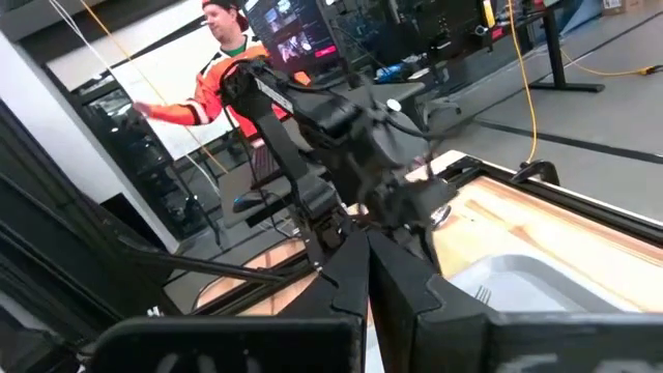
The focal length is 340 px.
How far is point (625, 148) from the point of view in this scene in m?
1.940

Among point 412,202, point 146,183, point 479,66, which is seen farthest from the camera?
point 479,66

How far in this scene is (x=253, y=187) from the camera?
1.144 metres

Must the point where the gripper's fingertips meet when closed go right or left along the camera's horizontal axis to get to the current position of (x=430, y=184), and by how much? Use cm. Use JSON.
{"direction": "right", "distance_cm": 10.9}

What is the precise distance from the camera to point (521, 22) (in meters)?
2.419

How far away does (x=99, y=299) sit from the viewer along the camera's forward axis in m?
2.518

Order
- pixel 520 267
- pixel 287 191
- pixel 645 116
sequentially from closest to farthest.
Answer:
pixel 520 267
pixel 287 191
pixel 645 116

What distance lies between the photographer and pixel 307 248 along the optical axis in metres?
0.761

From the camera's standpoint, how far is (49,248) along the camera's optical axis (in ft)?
7.723

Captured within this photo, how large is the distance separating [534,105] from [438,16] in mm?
1416

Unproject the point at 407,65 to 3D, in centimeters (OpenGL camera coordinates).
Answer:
(51.6, 90.7, -251.7)

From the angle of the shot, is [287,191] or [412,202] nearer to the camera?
[412,202]

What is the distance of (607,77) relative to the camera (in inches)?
110.53

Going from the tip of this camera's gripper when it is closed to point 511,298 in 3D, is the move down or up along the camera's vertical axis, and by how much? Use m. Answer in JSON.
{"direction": "down", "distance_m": 0.136}

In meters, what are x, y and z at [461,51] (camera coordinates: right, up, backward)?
(0.837, 0.925, -2.285)

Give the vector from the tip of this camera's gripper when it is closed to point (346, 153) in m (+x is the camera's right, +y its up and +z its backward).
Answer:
(0.000, 0.063, -0.353)

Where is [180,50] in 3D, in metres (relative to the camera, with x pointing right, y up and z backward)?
(-1.375, 1.186, -2.900)

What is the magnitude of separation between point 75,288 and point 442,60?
3.086 meters

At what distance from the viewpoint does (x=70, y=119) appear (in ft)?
9.815

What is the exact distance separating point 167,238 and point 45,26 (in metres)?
2.155

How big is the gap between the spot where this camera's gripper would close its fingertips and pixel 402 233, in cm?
34.9

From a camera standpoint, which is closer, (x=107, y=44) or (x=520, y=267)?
(x=520, y=267)

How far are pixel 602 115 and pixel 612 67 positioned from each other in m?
0.926

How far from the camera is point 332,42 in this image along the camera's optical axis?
101.8cm

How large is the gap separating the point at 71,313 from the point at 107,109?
73.20 inches

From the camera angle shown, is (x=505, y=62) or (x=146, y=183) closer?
(x=146, y=183)

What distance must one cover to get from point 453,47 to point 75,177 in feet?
11.190
